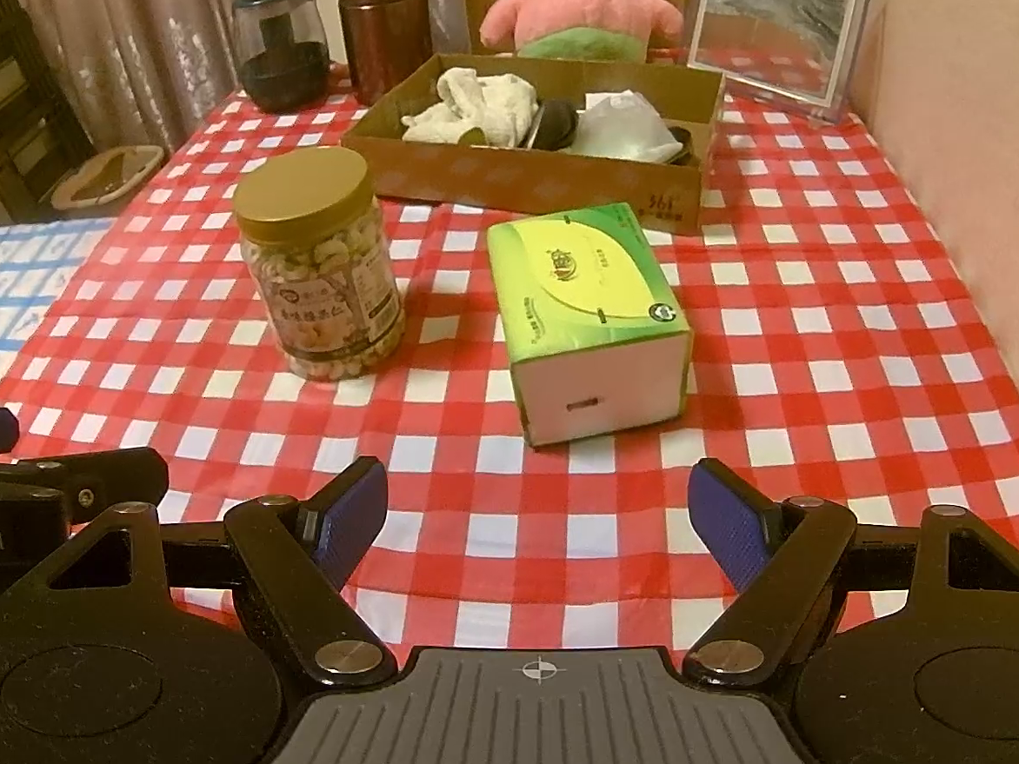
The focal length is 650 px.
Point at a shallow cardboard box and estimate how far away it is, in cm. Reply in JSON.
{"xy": [518, 181], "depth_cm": 54.7}
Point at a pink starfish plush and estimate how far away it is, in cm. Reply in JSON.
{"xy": [576, 12], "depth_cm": 67.6}
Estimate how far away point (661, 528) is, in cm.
33.6
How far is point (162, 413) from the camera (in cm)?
42.0
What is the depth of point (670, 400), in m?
0.37
